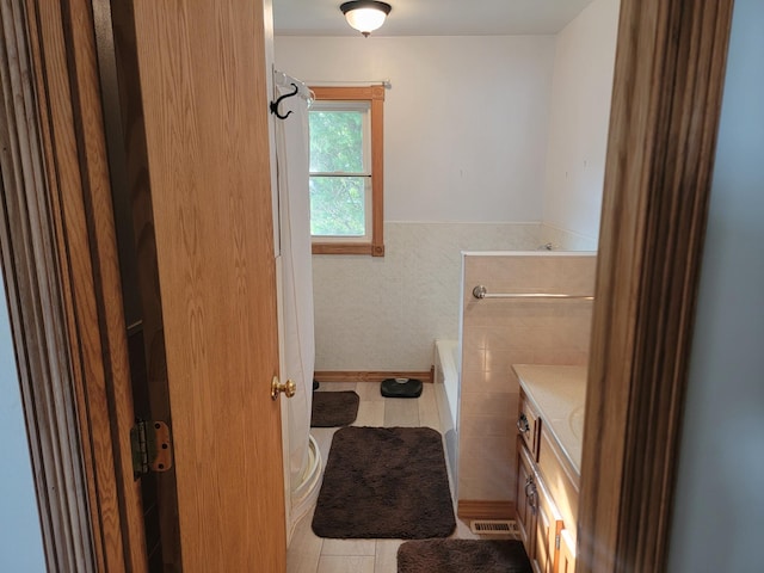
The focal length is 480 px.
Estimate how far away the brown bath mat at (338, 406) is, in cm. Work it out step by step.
Edges: (311, 409), (358, 409)
Physical size: about 32.9 cm
Apparent size = 358 - 311 = 47 px
Distance = focal length * physical size / apparent size = 480 * 32.9 / 47 = 336.0 cm
